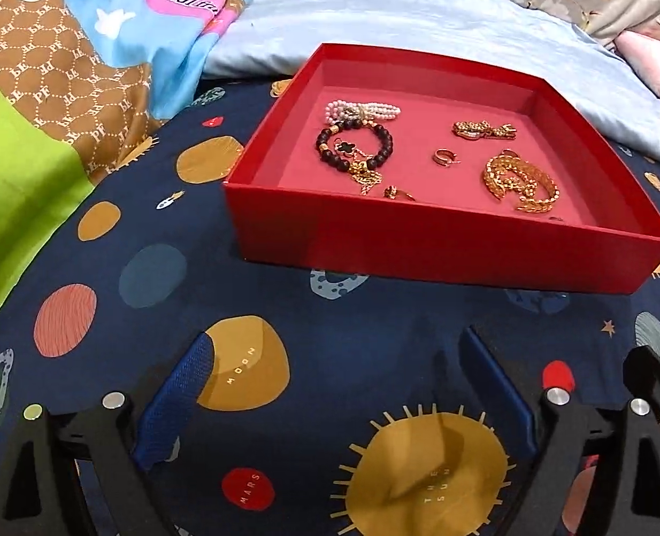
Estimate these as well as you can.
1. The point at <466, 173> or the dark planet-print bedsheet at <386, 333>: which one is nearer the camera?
dark planet-print bedsheet at <386, 333>
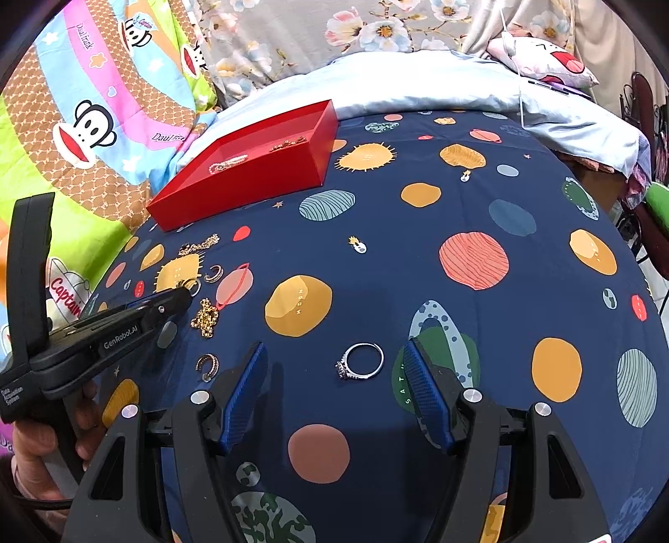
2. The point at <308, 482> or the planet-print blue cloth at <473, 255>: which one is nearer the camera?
point at <308, 482>
